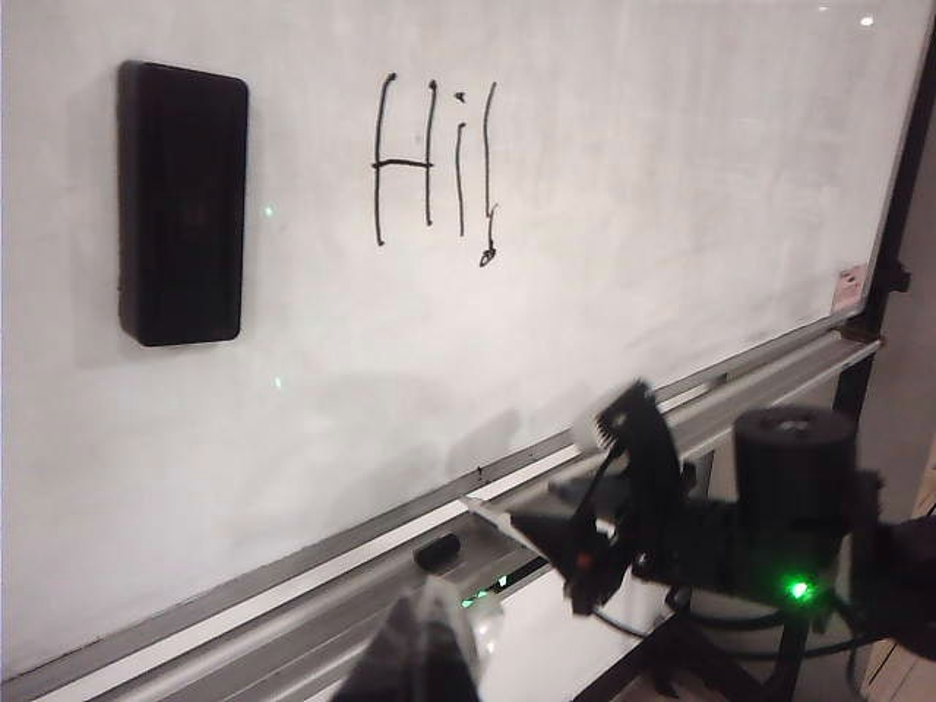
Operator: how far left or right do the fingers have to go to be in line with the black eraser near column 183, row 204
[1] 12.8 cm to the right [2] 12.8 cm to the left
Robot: 2
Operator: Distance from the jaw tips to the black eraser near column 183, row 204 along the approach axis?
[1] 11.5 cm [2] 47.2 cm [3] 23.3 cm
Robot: 3
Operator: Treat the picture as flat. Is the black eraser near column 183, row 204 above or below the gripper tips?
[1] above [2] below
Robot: 1
